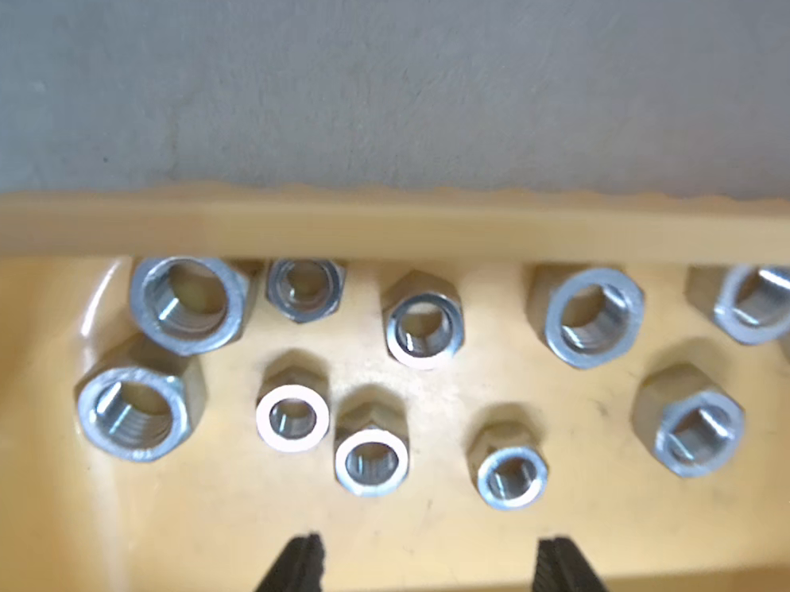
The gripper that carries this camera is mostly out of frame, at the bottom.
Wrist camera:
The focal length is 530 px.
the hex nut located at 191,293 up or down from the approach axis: Up
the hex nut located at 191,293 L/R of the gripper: Left
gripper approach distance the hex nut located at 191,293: 0.04 meters
